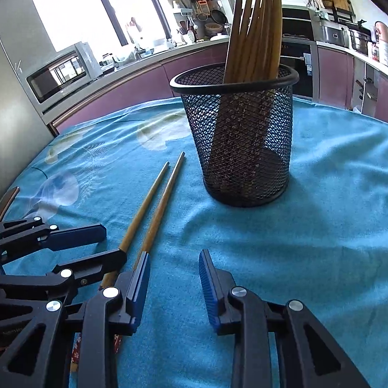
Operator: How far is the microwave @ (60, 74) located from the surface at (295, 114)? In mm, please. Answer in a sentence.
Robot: I'd say 999 mm.
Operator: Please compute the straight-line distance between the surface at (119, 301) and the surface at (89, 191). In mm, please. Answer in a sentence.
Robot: That's roughly 192 mm.
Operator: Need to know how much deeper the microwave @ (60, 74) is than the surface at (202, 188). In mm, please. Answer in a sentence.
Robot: That's about 453 mm.
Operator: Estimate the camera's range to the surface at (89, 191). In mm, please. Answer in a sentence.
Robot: That's 223 mm.
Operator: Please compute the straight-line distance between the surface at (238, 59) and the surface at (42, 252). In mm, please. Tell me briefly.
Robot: Somewhere around 283 mm.
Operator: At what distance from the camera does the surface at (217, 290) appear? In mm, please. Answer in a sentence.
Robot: That's 79 mm.
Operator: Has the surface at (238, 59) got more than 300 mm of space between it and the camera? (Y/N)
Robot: N
